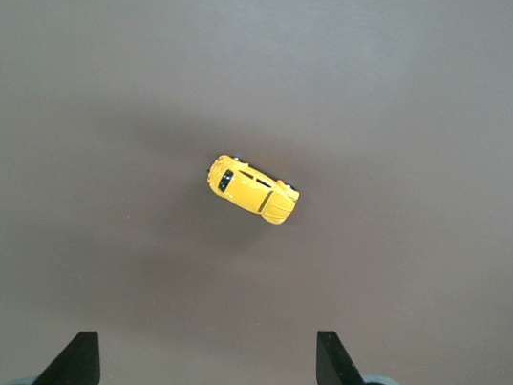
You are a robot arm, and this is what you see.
Question: how long is the yellow beetle car
Answer: about 4.2 in

Question: I'm about to grab the yellow beetle car. How wide is it?
Answer: about 1.8 in

Question: Compute the depth of the yellow beetle car in camera coordinates.
Answer: about 15.8 in

